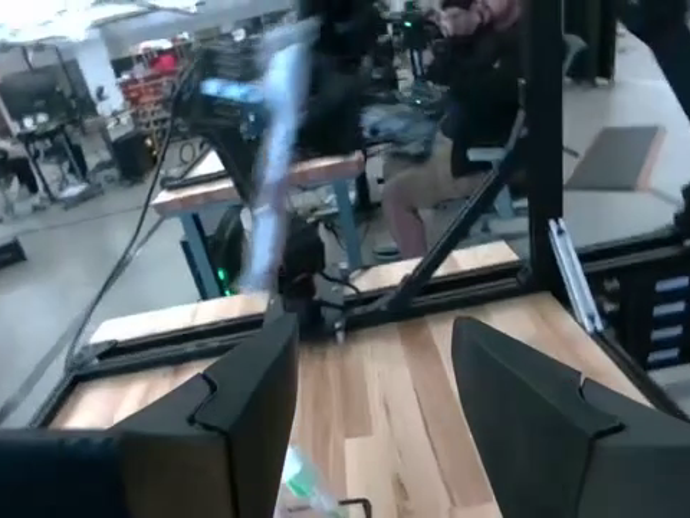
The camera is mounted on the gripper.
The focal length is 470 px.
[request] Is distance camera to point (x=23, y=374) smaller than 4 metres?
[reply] Yes
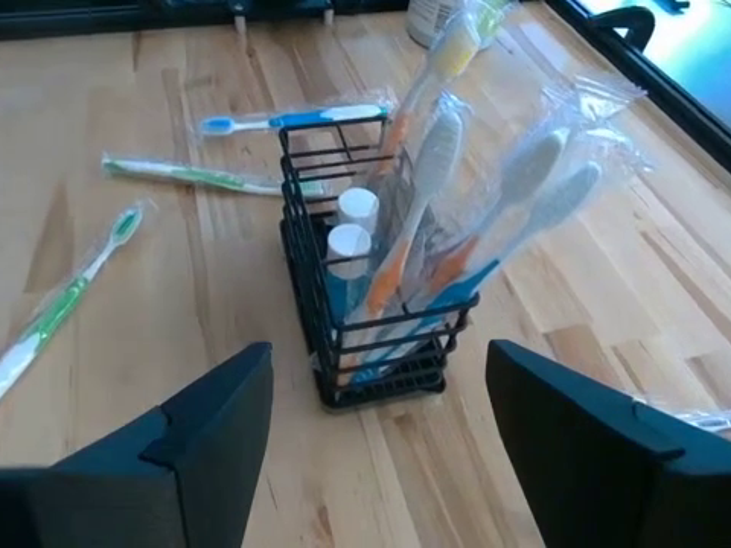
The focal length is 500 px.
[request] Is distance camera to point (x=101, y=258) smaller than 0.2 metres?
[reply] No
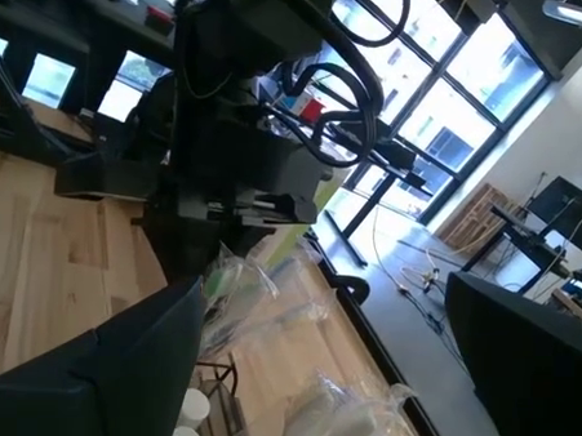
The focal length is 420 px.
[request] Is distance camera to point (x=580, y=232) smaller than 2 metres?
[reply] No
